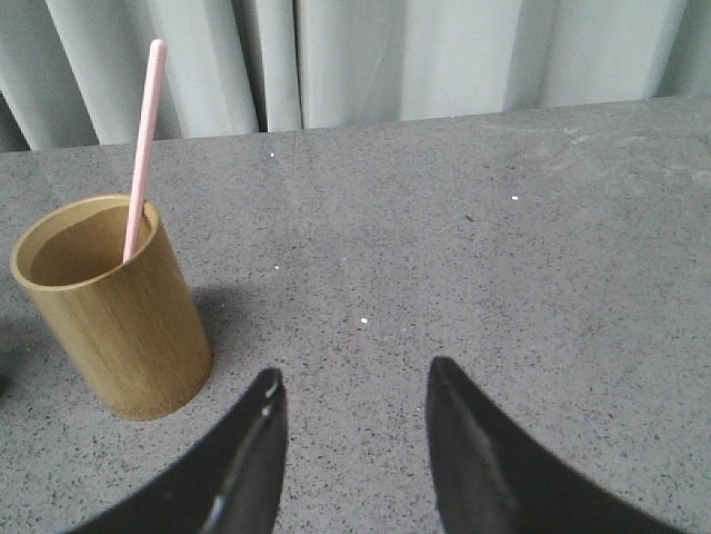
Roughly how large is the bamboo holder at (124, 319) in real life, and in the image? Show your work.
Real size ≈ 14.6 cm
Opposite edges: (61, 208), (192, 398)
Size in the image = √((192 − 61)² + (398 − 208)²) = 231 px
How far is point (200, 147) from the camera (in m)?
0.626
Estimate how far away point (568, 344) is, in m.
0.392
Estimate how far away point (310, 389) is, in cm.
37.6
